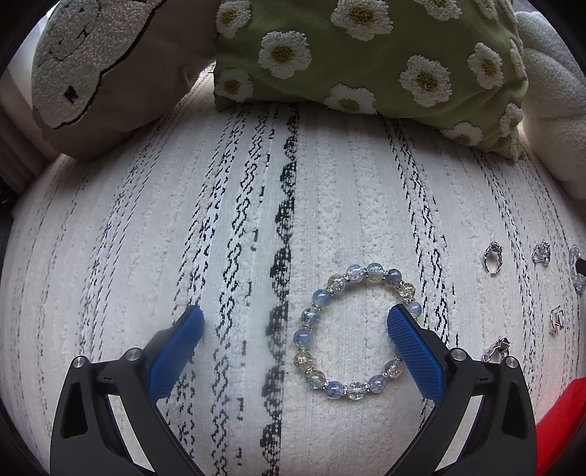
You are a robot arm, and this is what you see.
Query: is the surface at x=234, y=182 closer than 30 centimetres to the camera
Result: Yes.
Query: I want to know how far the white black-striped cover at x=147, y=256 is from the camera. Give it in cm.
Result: ~13.4 centimetres.
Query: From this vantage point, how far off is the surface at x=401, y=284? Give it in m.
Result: ~0.115 metres.
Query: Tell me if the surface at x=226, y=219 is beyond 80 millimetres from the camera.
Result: Yes.
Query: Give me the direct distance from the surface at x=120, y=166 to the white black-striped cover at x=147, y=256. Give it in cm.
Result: ~13.1 centimetres.
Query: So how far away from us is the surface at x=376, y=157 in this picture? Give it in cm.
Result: ~16.1 centimetres.
